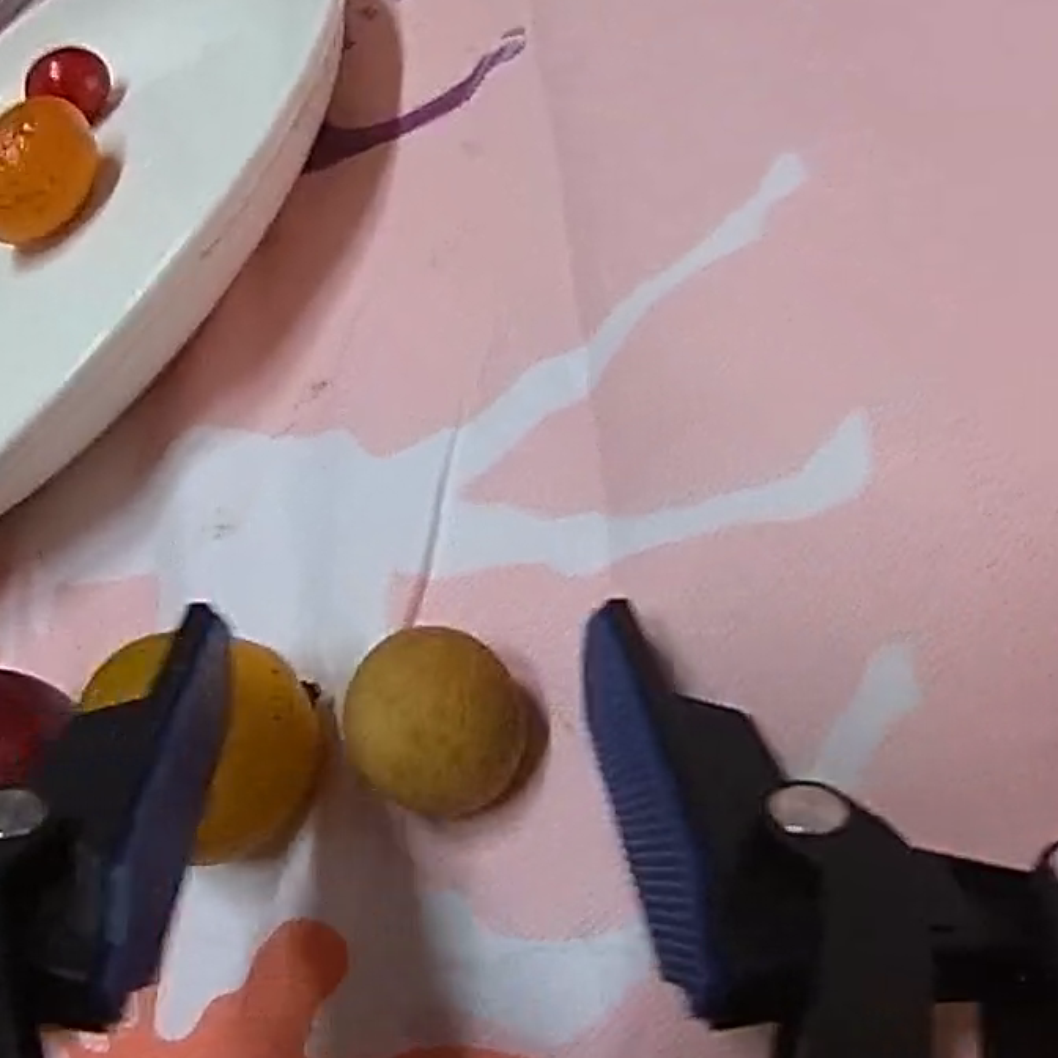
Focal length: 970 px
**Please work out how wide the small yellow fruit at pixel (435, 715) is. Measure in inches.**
Roughly 1.0in.

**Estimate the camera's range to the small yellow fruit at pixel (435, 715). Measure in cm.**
Roughly 11.6cm.

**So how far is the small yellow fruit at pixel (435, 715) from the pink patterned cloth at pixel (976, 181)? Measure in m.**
Roughly 0.113m.

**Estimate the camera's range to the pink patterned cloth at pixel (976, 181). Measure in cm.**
Roughly 13.0cm.

